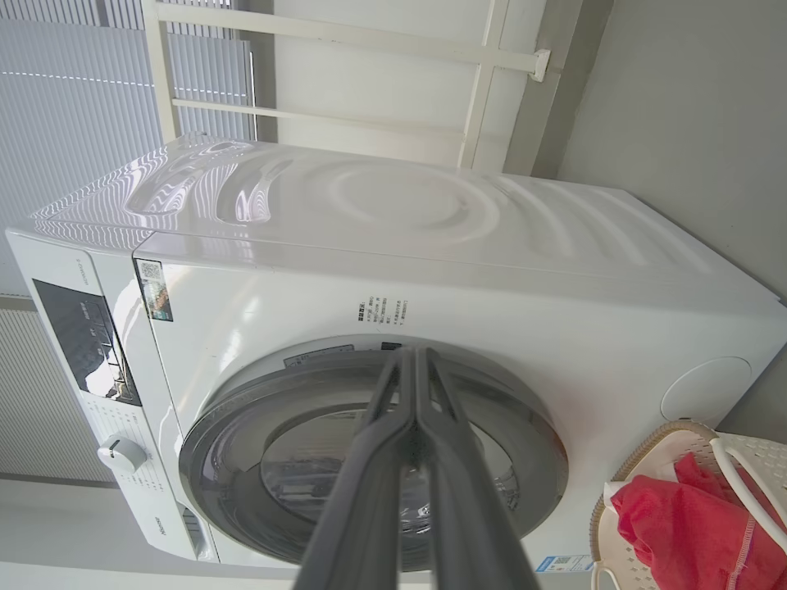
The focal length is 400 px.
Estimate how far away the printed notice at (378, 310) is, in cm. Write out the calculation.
Physical span ≈ 5.2 cm
Edges: (357, 308), (406, 313)
Span in pixels = sqrt((406 - 357)^2 + (313 - 308)^2) = 49 px
Depth = focal length * physical span / span in pixels = 400 * 5.2 / 49 = 42.4 cm
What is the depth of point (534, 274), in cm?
44.2
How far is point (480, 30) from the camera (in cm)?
116.2
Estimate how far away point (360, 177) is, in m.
0.69
